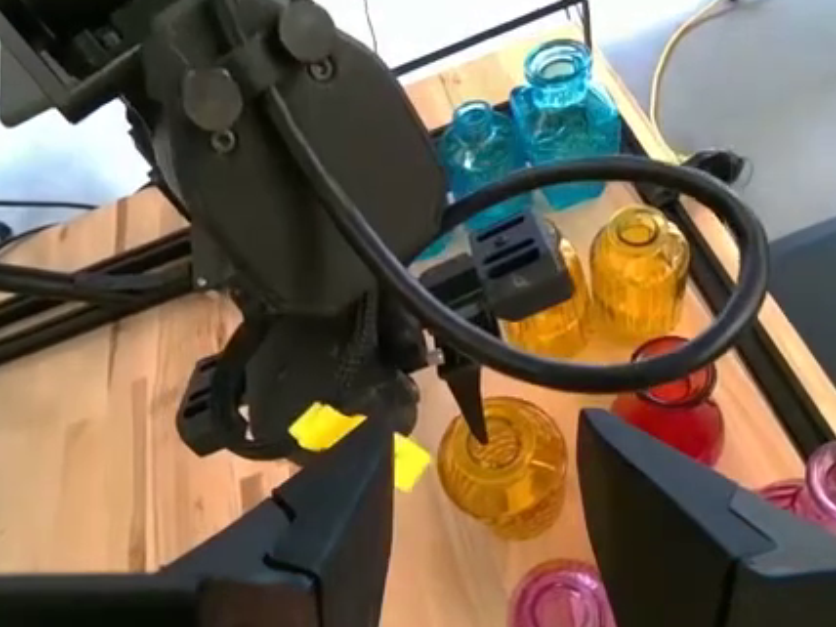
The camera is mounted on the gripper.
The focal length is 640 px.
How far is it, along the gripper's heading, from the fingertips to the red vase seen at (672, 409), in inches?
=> Approx. 7.6 in.
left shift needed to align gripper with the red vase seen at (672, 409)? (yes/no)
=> No.
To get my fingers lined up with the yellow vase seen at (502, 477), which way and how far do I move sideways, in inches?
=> Right: 1.1 in.
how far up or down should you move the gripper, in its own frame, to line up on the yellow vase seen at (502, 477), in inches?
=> Down: 5.2 in.
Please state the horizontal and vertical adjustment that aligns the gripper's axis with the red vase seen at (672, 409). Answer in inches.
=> Right: 4.5 in / down: 3.8 in.
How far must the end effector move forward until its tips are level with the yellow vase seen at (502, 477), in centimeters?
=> Approx. 18.8 cm.
